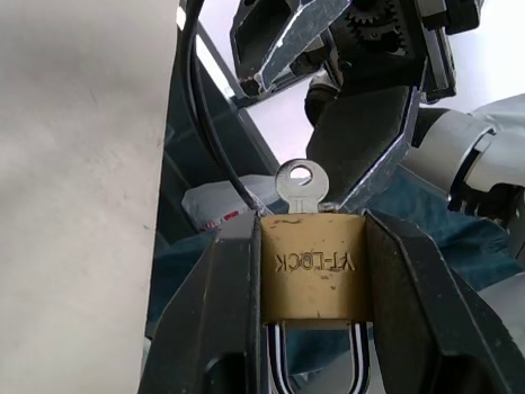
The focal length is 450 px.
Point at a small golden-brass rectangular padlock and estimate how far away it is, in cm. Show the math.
Location: (313, 275)
Opposite edges: (313, 214), (316, 327)
Size in the image = sqrt((316 - 313)**2 + (327 - 214)**2) = 113 px
Physical size ~ 2.2 cm
Depth = focal length * physical size / size in the image = 450 * 2.2 / 113 = 8.8 cm
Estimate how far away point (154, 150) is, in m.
0.357
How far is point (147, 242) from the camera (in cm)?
30.0
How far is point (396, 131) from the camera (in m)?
0.132
